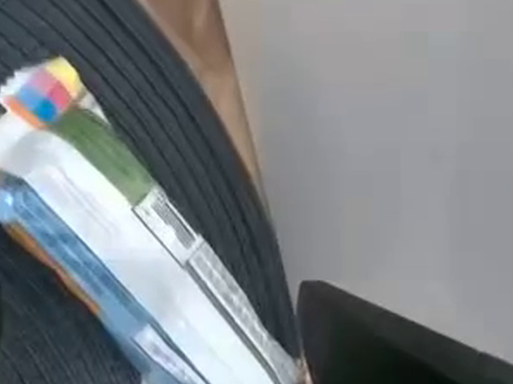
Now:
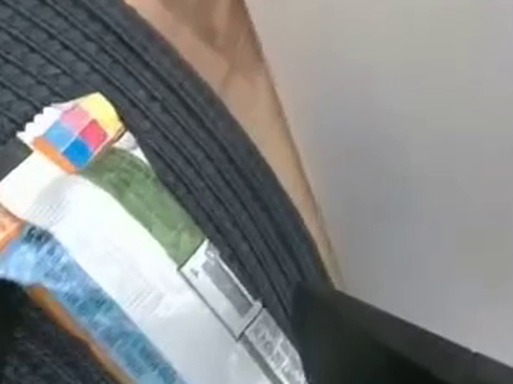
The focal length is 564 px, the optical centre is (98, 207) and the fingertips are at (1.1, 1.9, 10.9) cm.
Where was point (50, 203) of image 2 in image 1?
[23, 154]
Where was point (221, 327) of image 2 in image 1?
[169, 257]
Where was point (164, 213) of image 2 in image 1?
[120, 161]
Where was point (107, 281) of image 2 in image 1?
[72, 219]
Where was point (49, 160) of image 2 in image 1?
[20, 117]
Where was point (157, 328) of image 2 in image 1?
[114, 258]
